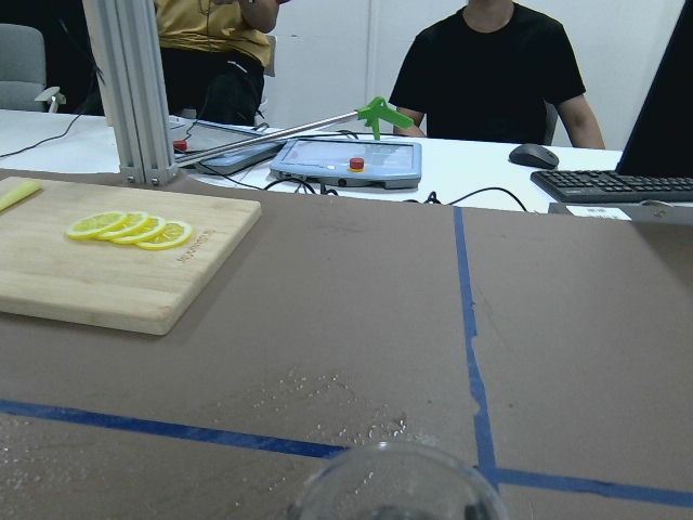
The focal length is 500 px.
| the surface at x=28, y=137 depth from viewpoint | 1.180 meters |
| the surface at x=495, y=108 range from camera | 1.499 meters |
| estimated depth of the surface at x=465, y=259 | 0.517 meters |
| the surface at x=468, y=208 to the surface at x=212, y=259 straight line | 0.327 meters |
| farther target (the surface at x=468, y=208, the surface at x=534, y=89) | the surface at x=534, y=89 |
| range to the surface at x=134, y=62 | 0.576 meters |
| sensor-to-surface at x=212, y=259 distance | 0.466 meters |
